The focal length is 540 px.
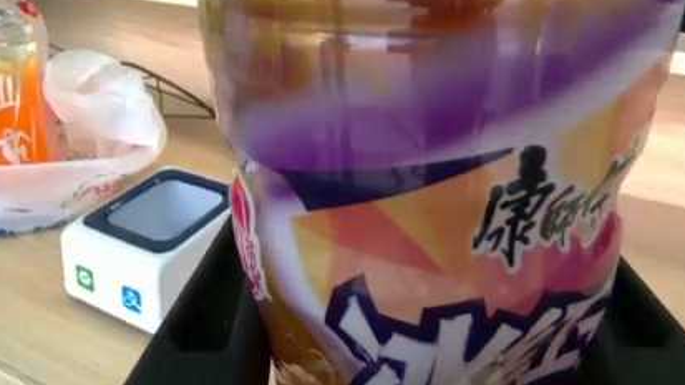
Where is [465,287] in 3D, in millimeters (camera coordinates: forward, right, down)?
(69, 16, 12)

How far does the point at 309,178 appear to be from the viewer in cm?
6.6

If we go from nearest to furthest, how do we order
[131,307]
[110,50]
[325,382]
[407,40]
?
[407,40]
[325,382]
[131,307]
[110,50]

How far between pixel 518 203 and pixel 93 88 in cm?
58.9

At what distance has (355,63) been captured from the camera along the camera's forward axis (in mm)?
58

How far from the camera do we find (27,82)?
1.631 ft

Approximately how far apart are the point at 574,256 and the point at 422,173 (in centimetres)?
2.5

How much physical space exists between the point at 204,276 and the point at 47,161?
1.660ft

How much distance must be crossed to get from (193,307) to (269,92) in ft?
0.140

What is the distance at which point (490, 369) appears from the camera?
7.5 centimetres

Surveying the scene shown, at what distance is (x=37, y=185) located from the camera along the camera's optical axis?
494 millimetres

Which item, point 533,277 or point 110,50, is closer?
point 533,277

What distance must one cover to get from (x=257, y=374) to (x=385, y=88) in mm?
51

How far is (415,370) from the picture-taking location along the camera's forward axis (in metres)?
0.074

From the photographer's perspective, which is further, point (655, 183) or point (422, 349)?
point (655, 183)

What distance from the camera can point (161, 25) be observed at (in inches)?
34.19

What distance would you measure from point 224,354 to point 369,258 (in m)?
0.028

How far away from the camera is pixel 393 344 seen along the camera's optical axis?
7.3cm

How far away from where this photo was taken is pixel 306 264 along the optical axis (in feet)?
0.237

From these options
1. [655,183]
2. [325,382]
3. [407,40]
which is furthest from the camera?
[655,183]

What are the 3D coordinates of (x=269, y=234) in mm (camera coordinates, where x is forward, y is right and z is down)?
(74, -10, 6)

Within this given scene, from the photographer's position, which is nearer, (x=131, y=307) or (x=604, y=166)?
(x=604, y=166)

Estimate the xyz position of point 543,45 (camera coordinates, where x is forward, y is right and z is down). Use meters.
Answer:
(0.057, 0.021, -0.015)
